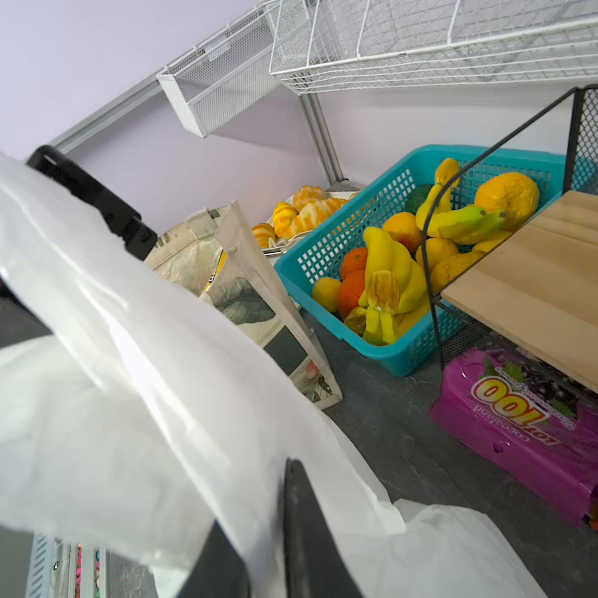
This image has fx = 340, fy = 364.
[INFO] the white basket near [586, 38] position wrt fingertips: right by 0.198 metres; up by 0.123 metres; forward by 0.184 metres
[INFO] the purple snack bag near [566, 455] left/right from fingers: right by 0.222 metres
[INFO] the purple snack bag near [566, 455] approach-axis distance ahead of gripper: 0.104 metres
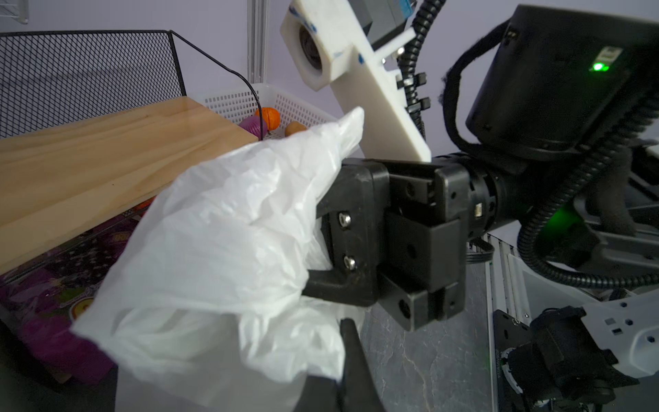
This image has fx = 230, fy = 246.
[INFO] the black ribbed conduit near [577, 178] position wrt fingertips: right by 0.129 metres; up by 0.045 metres; forward by 0.050 metres
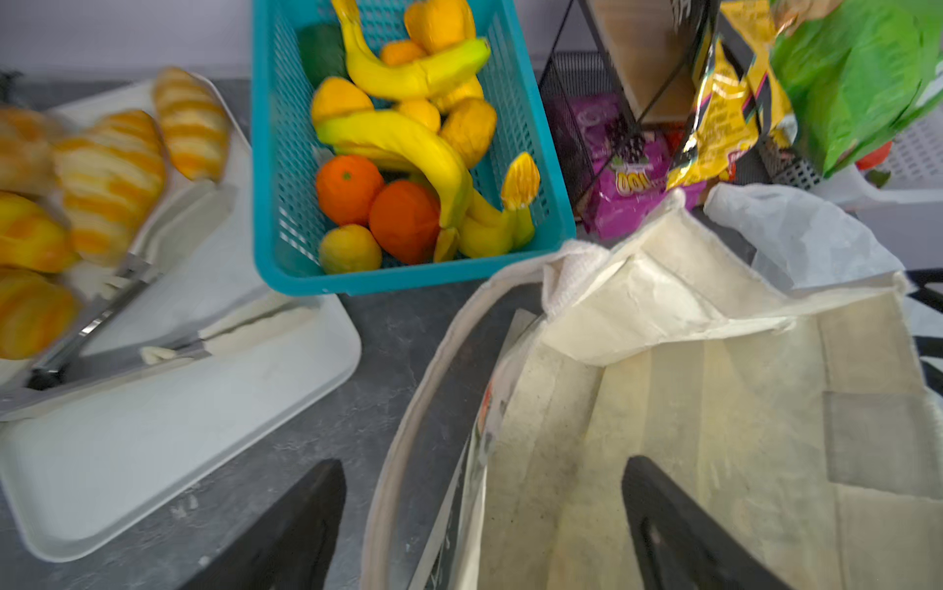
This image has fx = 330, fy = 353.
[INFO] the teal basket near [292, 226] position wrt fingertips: left by 0.157 metres; up by 0.006 metres; forward by 0.221 metres
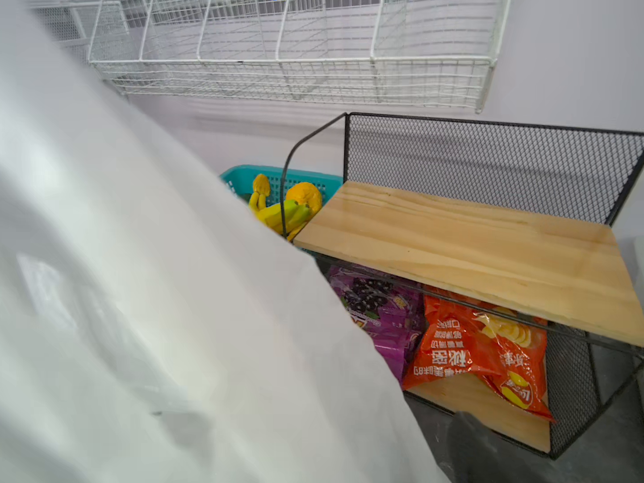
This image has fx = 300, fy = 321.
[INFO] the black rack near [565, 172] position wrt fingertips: right by 0.267 metres; up by 0.023 metres; forward by 0.245 metres
